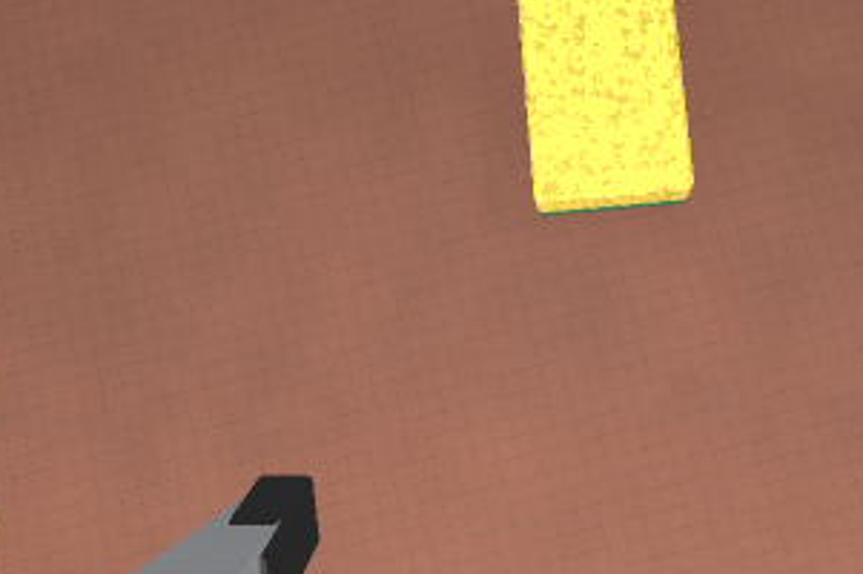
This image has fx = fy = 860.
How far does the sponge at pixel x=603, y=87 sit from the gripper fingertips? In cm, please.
30.2
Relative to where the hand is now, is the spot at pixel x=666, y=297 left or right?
right
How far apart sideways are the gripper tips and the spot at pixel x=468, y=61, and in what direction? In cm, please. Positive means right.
-6.0
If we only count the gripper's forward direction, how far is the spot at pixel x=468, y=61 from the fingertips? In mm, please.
335
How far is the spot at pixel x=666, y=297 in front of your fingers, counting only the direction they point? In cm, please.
28.2
